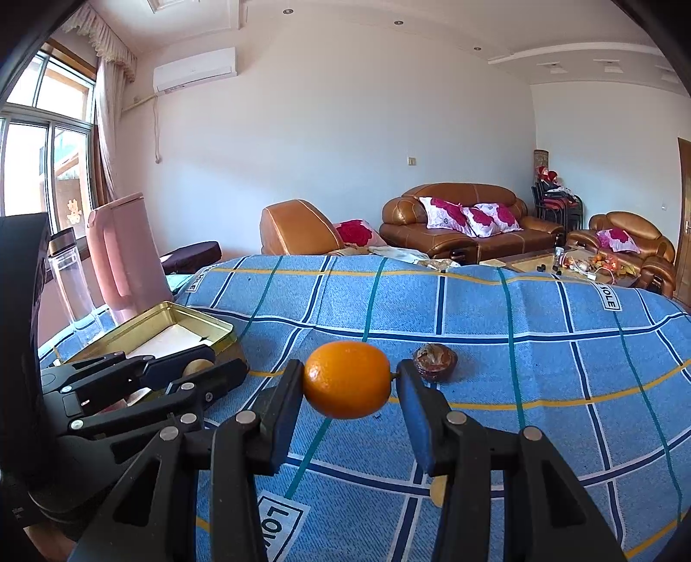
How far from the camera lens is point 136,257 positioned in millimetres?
331

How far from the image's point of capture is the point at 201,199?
2.026 meters

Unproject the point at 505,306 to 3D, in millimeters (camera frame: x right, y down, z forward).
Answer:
(169, 9, 252)

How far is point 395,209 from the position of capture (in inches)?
95.54

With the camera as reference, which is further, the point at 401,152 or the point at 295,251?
the point at 401,152

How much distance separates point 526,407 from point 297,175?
2.490 m

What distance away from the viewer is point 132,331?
0.935ft

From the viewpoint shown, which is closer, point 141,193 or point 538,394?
point 538,394

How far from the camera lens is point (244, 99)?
177.3 cm

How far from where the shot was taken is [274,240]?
1.379 meters

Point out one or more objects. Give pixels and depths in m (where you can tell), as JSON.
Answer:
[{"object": "gold tin", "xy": [172, 322], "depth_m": 0.340}, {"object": "cloth", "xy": [518, 355], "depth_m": 0.222}, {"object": "orange", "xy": [346, 379], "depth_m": 0.101}, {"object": "yellow-brown fruit", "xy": [196, 366]}, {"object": "dark brown fruit", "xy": [434, 362], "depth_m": 0.222}]

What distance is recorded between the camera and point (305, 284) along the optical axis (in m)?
0.350

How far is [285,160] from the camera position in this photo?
2153mm

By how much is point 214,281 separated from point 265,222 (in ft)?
4.277

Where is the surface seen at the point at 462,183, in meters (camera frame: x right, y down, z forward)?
(1.297, -1.303, 2.619)

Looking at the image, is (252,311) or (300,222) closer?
(252,311)

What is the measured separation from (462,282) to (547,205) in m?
3.767

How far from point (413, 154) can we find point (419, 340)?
280.8cm
